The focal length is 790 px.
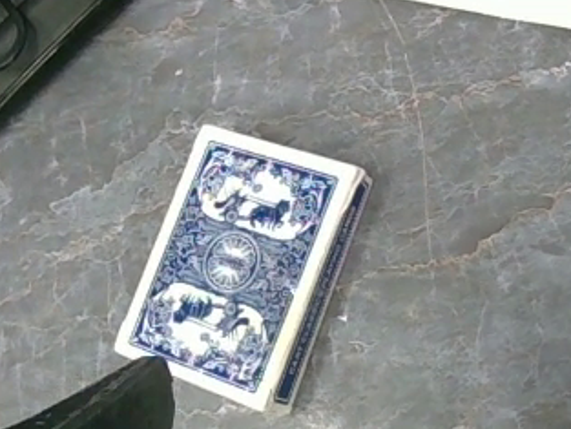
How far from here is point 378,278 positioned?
0.914 ft

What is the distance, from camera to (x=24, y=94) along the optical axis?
369 millimetres

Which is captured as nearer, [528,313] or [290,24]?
[528,313]

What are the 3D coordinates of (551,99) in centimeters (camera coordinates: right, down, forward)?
(9.4, -4.1, 27.2)

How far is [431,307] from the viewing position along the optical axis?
0.268 m

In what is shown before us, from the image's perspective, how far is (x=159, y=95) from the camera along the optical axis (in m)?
0.340

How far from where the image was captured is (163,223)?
0.978 ft

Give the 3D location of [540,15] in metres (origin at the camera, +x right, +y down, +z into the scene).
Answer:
(0.093, -0.072, 0.282)

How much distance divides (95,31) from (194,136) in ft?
0.243

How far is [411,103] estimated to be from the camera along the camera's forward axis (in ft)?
0.963

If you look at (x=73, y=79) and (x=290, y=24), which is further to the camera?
(x=73, y=79)

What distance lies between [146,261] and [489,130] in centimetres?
14.1

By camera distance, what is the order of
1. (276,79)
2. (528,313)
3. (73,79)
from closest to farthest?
(528,313), (276,79), (73,79)

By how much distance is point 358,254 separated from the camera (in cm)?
28.4

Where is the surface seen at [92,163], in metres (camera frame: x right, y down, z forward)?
(-0.078, -0.020, 0.344)

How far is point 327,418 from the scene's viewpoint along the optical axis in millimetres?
271

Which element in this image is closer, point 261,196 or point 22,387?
point 261,196

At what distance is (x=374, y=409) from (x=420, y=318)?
35 mm

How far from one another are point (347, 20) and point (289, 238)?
9.5 centimetres

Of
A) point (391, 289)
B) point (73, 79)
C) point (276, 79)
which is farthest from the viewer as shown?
point (73, 79)

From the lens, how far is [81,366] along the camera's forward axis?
0.317m

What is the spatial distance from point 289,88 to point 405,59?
0.048 meters
